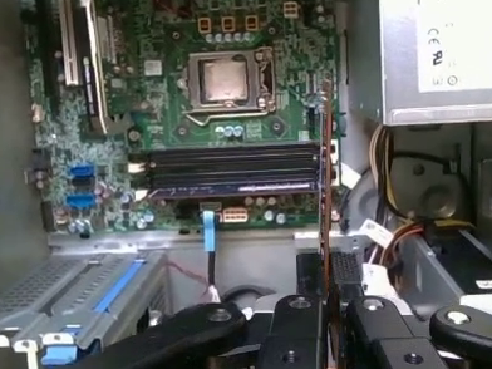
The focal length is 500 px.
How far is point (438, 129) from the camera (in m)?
0.401
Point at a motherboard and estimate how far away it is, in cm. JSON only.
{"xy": [183, 58], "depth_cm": 38.8}
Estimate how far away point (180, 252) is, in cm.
42.3
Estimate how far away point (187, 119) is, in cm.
39.3
